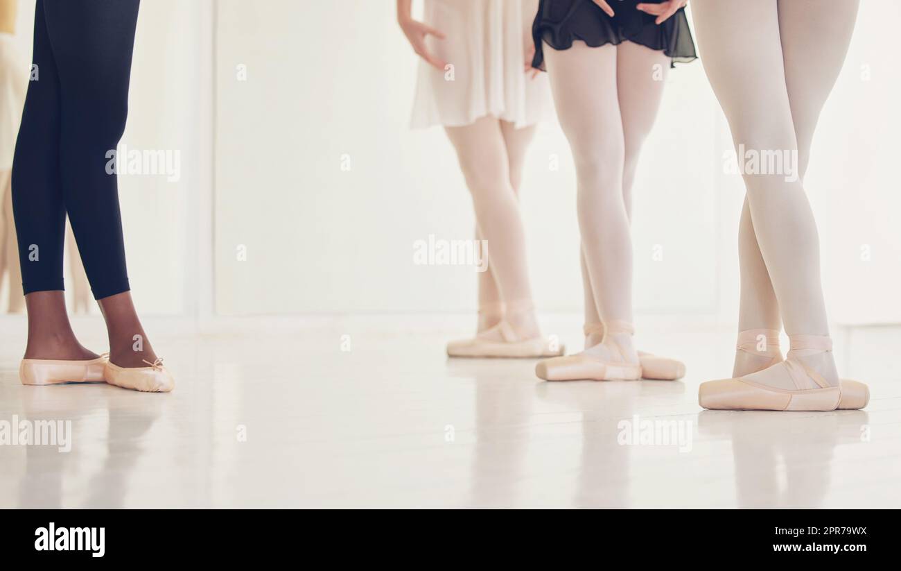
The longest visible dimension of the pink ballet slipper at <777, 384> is 0.22 m.
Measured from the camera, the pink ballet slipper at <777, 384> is 2.30 m away.
